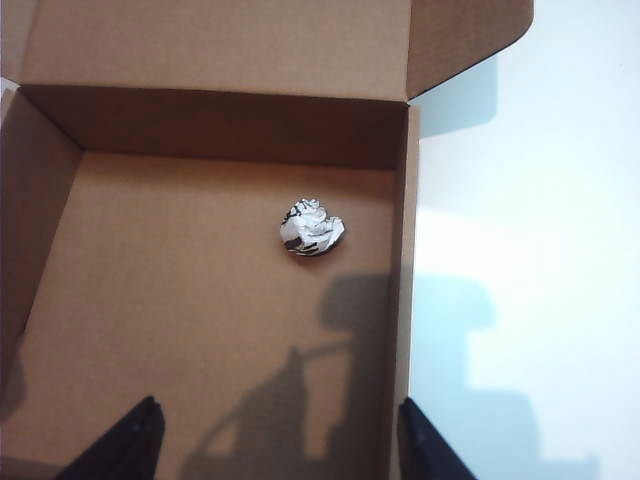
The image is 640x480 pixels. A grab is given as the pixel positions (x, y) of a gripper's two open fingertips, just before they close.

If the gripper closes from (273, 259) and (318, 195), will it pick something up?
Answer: Yes

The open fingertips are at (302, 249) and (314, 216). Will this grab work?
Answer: No

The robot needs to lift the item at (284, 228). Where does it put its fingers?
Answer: [[296, 275], [323, 192]]

